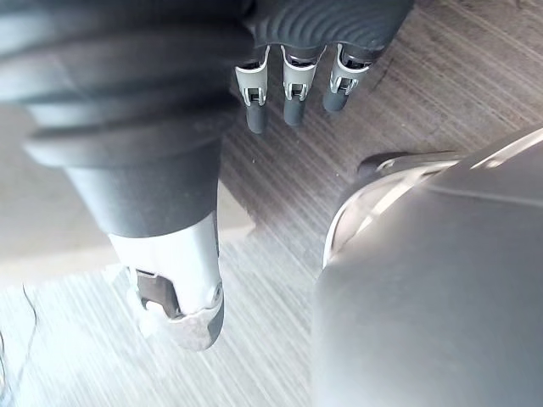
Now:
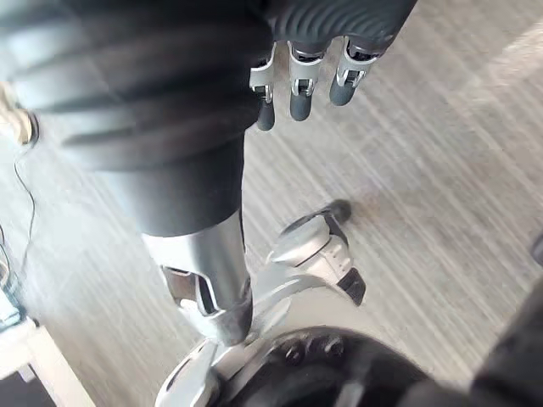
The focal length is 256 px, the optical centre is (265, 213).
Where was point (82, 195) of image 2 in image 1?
[82, 317]
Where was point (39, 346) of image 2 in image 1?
out of view
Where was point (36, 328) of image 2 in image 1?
out of view
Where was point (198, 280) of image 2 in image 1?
on the gripper
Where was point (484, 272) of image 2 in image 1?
out of view
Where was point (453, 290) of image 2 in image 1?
out of view
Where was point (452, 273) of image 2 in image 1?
out of view
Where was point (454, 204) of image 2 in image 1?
hidden
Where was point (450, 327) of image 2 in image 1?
out of view
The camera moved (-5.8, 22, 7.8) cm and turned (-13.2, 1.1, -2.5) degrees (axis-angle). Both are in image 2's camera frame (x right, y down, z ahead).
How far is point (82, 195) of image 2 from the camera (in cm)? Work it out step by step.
In image 1: (82, 317)
Lens distortion: small
With the camera's turn undone = (82, 317) rotated by (13.2, -1.1, 2.5) degrees = (83, 246)
Shift in y = 246 - 195 = 51 px
Pixels from centre = 246 - 213 = 33 px
Depth = (focal length × move down - pixels from centre × move ahead) / shift = (256 × 22 - 33 × 7.8) / 51 = (5632 - 257.4) / 51 = 5374.6 / 51 = 105.4 cm
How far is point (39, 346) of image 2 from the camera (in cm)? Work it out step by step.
In image 1: out of view, so can't triangulate
Depth by eye ≈ 130.2 cm
